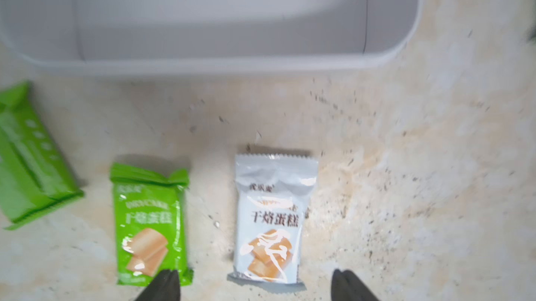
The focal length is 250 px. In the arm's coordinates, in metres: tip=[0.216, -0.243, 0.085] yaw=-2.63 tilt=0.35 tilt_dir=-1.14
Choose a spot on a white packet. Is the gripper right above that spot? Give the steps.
White packet: pixel (274, 178)
Going straight down, the gripper lands at: (241, 197)
Offset right in the image: about 0.022 m
Offset up in the image: about 0.011 m
Image right, in the arm's axes = (cos(yaw), sin(yaw)) = (cos(-2.63), sin(-2.63)) = (-0.872, -0.490)
Image up, in the arm's axes = (-sin(yaw), cos(yaw)) = (0.490, -0.872)
Move = offset right * image right + offset up * image up = 0.022 * (-0.872, -0.490) + 0.011 * (0.490, -0.872) = (-0.014, -0.020) m
Goal = tip + move = (0.216, -0.243) + (-0.014, -0.020) = (0.202, -0.263) m
Distance to move = sqrt((-0.014)^2 + (-0.020)^2) = 0.024 m
Lined up (within 0.02 m)? 0.024 >= 0.02, so no
